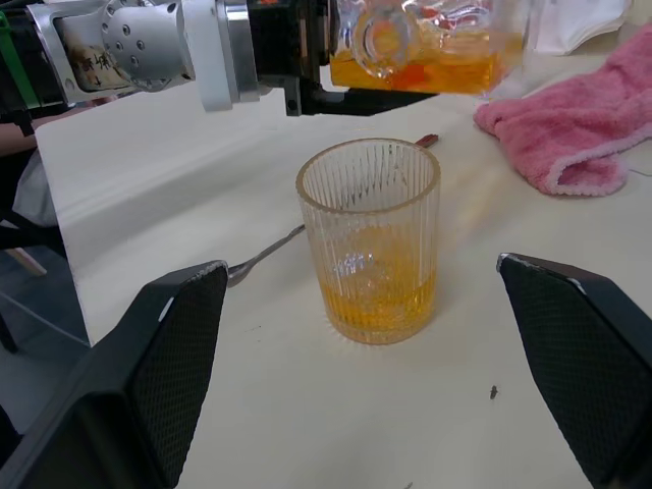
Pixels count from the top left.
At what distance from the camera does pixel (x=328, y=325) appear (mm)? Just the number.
244
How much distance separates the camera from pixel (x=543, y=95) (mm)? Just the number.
354
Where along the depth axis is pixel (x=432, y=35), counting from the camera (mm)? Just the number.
172
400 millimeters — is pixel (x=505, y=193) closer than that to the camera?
yes
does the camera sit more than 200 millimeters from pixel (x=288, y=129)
yes
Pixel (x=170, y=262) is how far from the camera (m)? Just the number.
0.305
